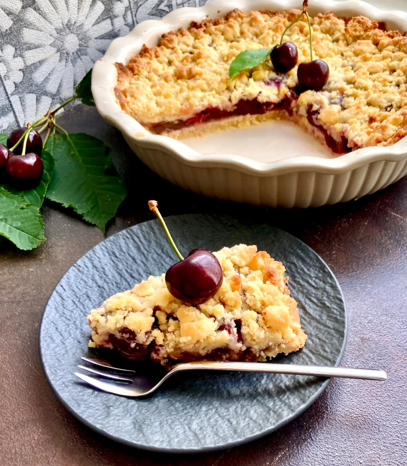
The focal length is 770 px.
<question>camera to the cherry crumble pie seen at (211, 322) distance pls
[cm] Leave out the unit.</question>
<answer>38.9</answer>
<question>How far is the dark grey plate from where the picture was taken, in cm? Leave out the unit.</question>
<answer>38.8</answer>
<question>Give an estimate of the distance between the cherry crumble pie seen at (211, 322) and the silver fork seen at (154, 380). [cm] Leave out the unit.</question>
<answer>4.2</answer>
